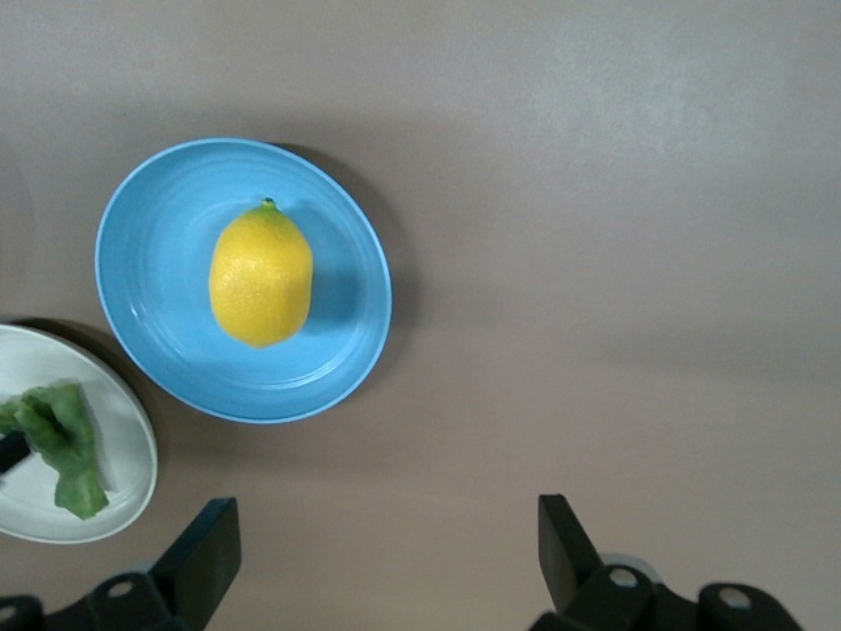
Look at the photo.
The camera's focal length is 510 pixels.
[request] After a horizontal flip of the picture, which one should I tell a viewer is the rightmost, the lemon or the lettuce?
[reply] the lettuce
[request] If someone wrote a plus sign in front of their answer for the length of the lemon minus the length of the blue plate at pixel 150,263, did they err?
[reply] yes
[request] Would a positive result for the width of the blue plate at pixel 150,263 minus the width of the lemon indicate a calculation mistake?
[reply] no
[request] With scissors working down from the picture's top, which of the lettuce or the lemon do they reach first?
[reply] the lemon
[request] If you stood behind the lens, would the lemon be on your right compared to the lettuce?
[reply] yes
